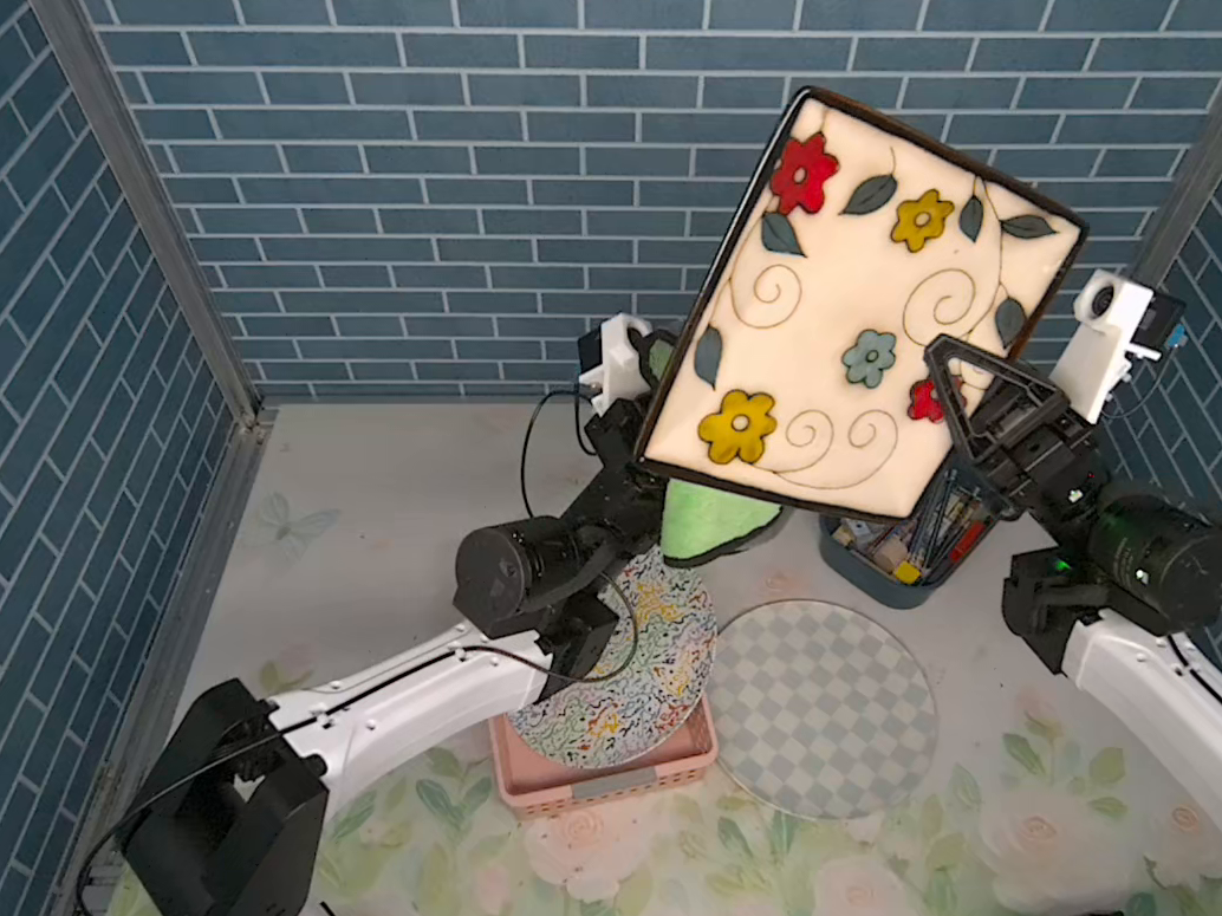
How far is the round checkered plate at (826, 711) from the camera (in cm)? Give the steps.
Actual span: about 24.9 cm
Opposite edges: (826, 599), (826, 823)
Apparent span = 823 - 599 = 224 px
Focal length: about 870 px
Depth = focal length * actual span / apparent span = 870 * 24.9 / 224 = 96.7 cm
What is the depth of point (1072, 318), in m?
0.53
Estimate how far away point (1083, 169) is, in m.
1.00
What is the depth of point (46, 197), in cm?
84.6
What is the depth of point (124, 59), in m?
0.90
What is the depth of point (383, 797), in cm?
87.2
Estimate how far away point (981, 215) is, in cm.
46.7
